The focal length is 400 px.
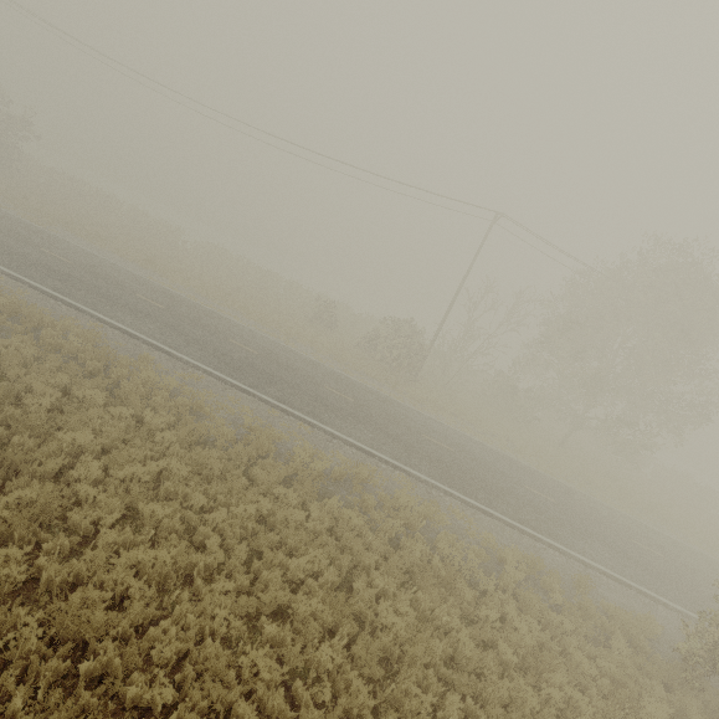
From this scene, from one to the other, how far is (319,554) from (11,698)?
5.08 metres

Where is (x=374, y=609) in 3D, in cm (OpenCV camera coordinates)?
(32, 529, 846)

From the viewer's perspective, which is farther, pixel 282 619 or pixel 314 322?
pixel 314 322

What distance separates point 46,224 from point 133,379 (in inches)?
756

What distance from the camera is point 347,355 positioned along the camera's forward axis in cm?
2421

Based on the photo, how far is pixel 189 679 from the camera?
222 inches

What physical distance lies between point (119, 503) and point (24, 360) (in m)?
6.40

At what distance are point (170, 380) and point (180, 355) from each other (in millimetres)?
3223

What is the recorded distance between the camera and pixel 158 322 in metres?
17.0

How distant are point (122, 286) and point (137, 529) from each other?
1481cm

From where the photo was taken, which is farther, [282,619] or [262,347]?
[262,347]

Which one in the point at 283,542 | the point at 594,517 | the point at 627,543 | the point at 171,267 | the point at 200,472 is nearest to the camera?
the point at 283,542

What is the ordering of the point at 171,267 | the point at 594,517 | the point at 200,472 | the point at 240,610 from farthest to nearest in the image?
the point at 171,267, the point at 594,517, the point at 200,472, the point at 240,610

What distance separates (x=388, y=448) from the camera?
15.3 meters

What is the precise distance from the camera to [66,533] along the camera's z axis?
7.23 metres

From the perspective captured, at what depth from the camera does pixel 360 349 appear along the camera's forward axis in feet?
94.4

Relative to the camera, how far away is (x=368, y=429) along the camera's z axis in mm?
16168

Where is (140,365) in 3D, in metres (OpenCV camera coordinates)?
(-7.32, 0.22, 13.37)

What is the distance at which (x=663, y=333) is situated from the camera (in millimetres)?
21122

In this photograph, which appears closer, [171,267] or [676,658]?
[676,658]

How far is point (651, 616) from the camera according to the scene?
12.0m
